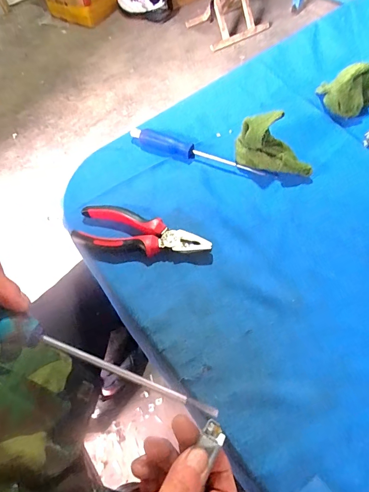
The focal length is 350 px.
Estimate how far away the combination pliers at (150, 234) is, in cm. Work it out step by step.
Edge pixels: (82, 215), (210, 241)
Physical size across the line of sight ≈ 14.9 cm
Size in the image = √((210 − 82)² + (241 − 215)²) = 131 px
Distance = focal length × physical size ÷ size in the image = 350 × 14.9 ÷ 131 = 39.8 cm
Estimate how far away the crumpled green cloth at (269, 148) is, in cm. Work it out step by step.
Edge pixels: (237, 163), (308, 164)
Physical size across the line of sight ≈ 8.8 cm
Size in the image = √((308 − 237)² + (164 − 163)²) = 71 px
Distance = focal length × physical size ÷ size in the image = 350 × 8.8 ÷ 71 = 43.4 cm
